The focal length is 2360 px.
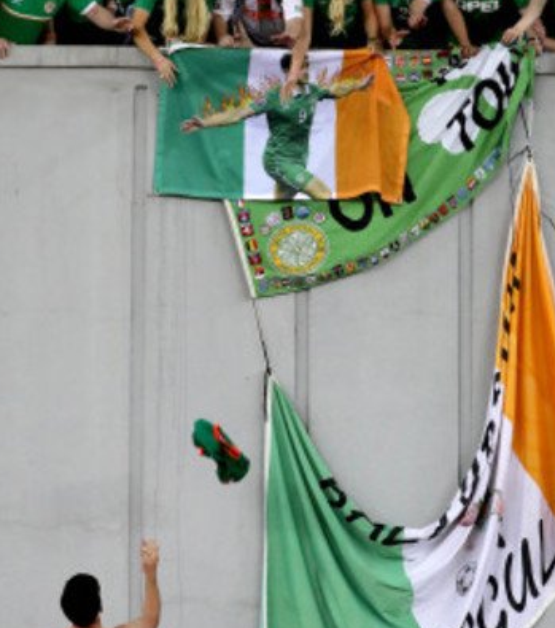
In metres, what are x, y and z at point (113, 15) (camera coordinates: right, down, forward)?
(-1.15, -2.09, 16.63)

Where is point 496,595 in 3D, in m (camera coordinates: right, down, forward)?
(1.46, 1.87, 15.61)

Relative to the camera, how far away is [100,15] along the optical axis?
53.9 ft

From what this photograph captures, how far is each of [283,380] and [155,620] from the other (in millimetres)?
2854

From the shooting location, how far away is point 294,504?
15639mm

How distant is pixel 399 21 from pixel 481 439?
3046mm

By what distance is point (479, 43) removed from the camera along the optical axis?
16.5 meters

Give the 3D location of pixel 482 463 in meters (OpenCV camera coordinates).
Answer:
(1.36, 0.99, 15.59)

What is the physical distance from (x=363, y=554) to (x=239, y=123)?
3.02 meters

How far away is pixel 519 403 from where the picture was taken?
15748 mm

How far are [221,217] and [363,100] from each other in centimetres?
124

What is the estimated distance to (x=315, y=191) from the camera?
1596 centimetres

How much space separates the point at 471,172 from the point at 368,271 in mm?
959

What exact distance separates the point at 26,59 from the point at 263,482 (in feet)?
10.7

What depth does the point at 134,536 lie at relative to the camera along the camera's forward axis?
1561 centimetres

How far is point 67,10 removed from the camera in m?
16.6

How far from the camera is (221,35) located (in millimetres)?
16233

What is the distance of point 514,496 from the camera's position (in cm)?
1571
